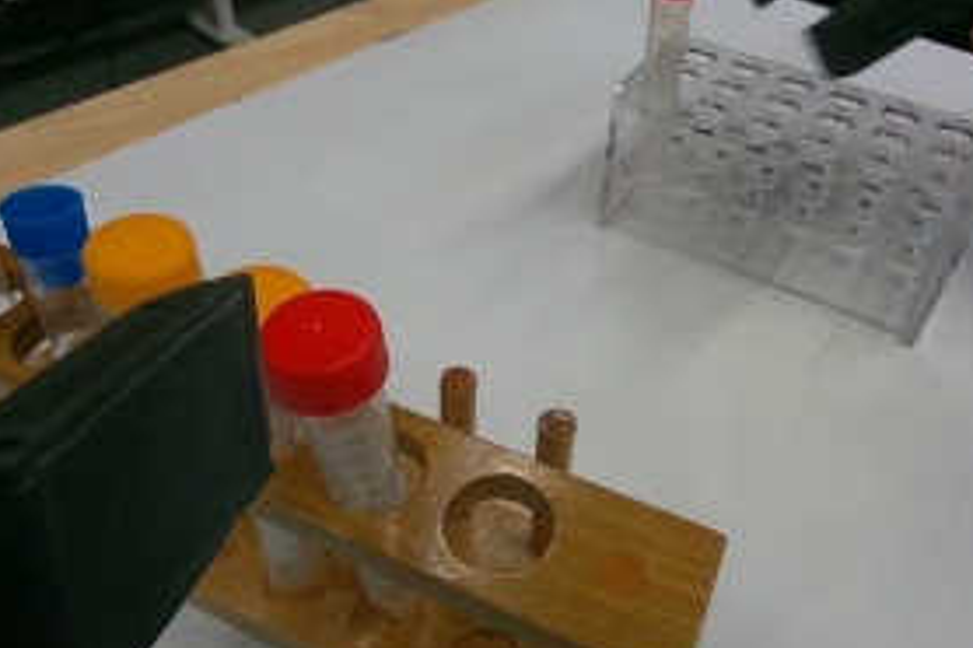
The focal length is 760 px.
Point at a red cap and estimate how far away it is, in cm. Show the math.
Pixel: (323, 327)
Opposite edges: (317, 291), (332, 416)
Size in the image = √((332 − 317)² + (416 − 291)²) = 126 px
Real size ≈ 2.3 cm
Distance from the camera = focal length × real size ÷ size in the image = 760 × 2.3 ÷ 126 = 13.9 cm
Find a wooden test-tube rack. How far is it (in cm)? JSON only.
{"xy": [561, 572], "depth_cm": 15.0}
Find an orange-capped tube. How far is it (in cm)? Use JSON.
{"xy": [145, 264], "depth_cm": 15.1}
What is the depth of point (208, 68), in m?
0.506
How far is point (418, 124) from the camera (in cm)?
43.3
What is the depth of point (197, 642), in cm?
21.3
